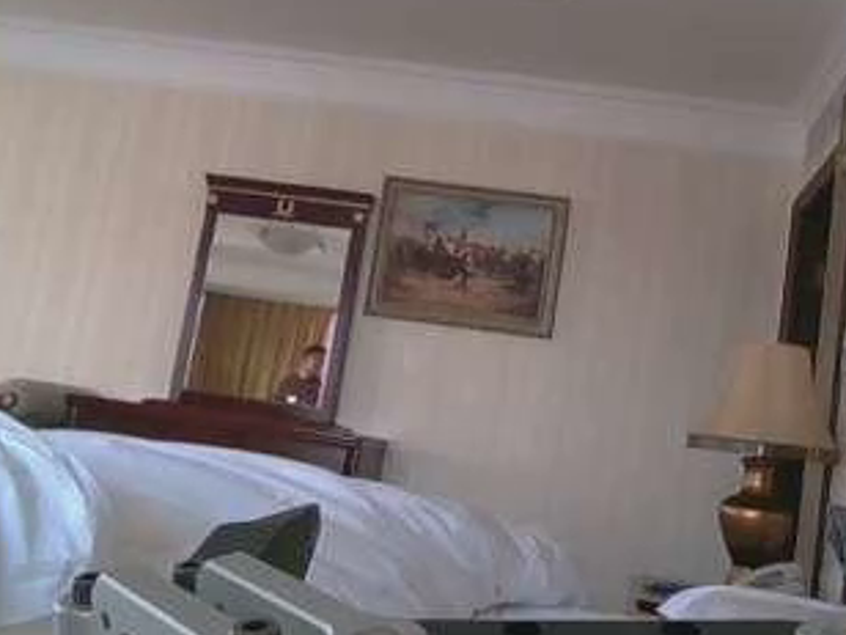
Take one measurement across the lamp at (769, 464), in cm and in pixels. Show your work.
Real span: about 53.4 cm
Opposite edges: (735, 354), (793, 538)
Span in pixels = sqrt((793 - 735)^2 + (538 - 354)^2) = 193 px
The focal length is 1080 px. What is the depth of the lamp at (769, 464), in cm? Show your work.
Depth = focal length * real span / span in pixels = 1080 * 53.4 / 193 = 298.8 cm
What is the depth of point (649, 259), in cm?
446.0
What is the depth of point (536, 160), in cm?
456.1
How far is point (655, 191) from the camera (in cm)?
450.9
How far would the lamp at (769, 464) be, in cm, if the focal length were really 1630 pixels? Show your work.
Depth = focal length * real span / span in pixels = 1630 * 53.4 / 193 = 451.0 cm
